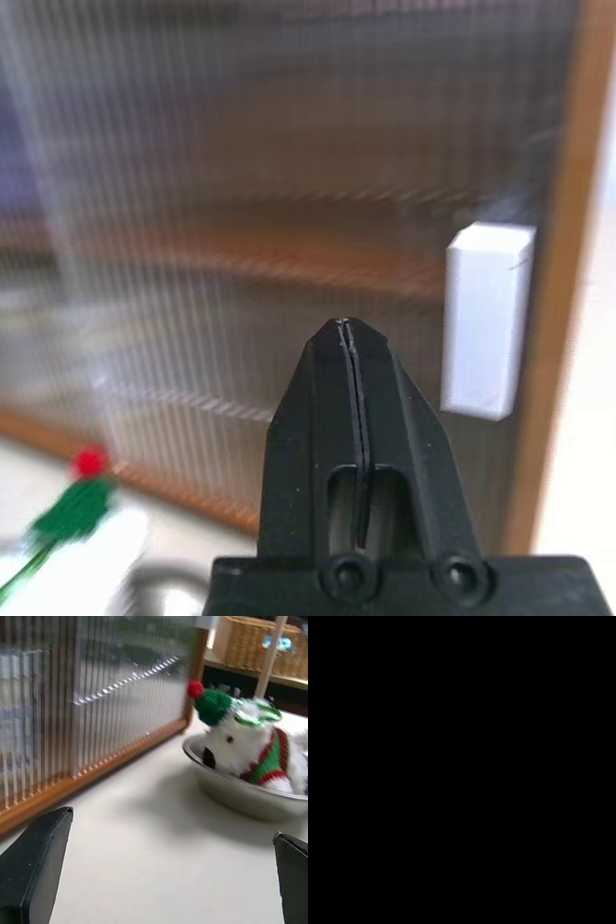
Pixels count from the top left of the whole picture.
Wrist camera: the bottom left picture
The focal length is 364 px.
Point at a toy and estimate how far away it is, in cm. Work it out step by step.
Pixel: (251, 750)
Edge pixels: (233, 774), (263, 699)
Span in the image = √((263 − 233)² + (774 − 699)²) = 81 px
Actual span ≈ 7.4 cm
Distance from the camera = focal length × actual span / span in the image = 364 × 7.4 / 81 = 33.3 cm
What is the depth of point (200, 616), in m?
0.414
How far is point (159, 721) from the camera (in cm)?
43.2
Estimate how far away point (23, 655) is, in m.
0.218
